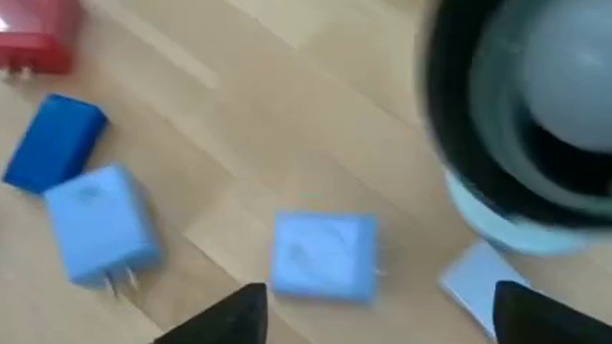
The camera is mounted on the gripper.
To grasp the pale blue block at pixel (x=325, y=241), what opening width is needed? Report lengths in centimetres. ~5.5 centimetres
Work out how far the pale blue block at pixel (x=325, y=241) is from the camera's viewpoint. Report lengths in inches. ~10.0 inches
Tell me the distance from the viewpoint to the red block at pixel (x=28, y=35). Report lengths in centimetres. ~29.0 centimetres
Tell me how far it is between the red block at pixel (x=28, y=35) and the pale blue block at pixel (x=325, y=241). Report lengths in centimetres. ~22.7 centimetres
